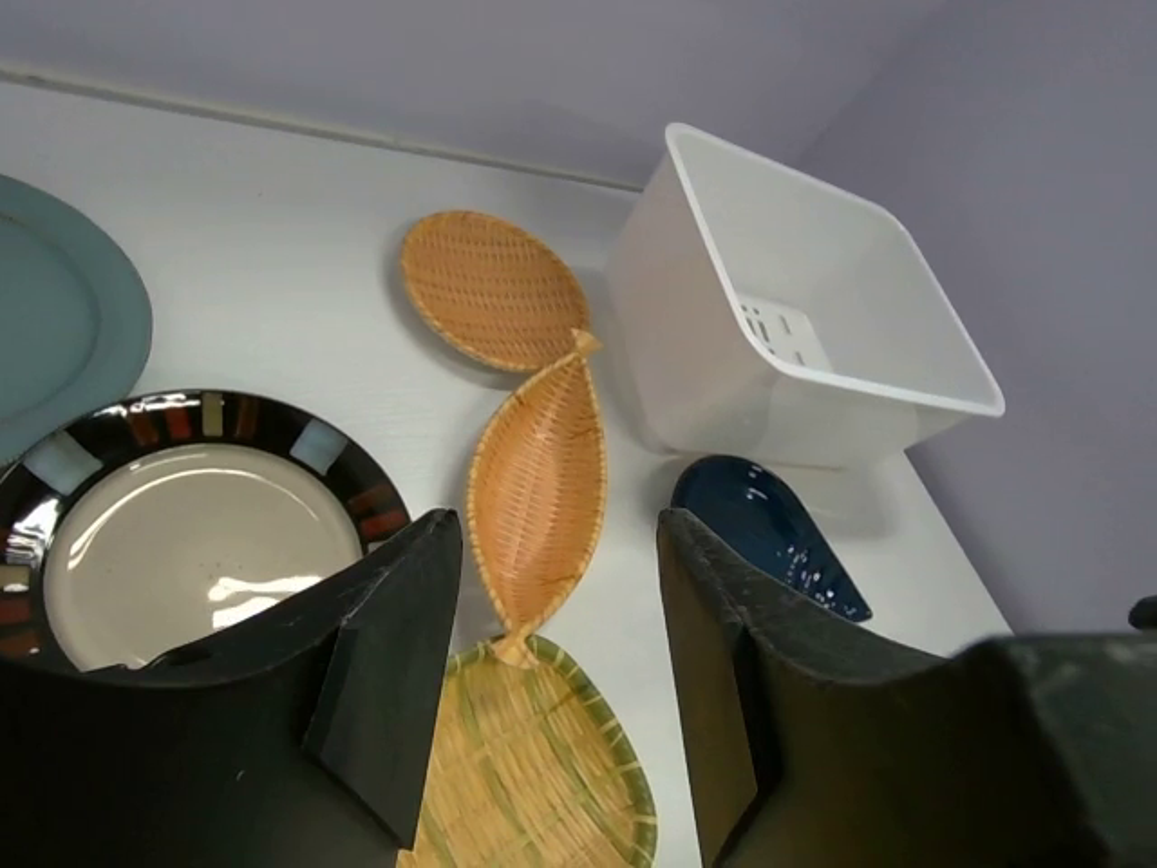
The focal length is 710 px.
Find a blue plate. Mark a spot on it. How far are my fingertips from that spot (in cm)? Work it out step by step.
Where the fingertips would meet: pixel (555, 521), depth ≈ 14.9 cm
Blue plate: pixel (736, 498), depth ≈ 61.4 cm
Ahead = object depth − fingertip depth = 61.4 − 14.9 = 46.5 cm
Right of the fingertips ≈ 13.9 cm
Down from the fingertips ≈ 3.0 cm
Straight-line distance = √(ahead² + right² + down²) = √(46.5² + 13.9² + 3.0²) = 48.6 cm
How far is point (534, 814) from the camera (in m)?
0.409
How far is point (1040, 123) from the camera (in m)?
0.721
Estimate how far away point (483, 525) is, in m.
0.477
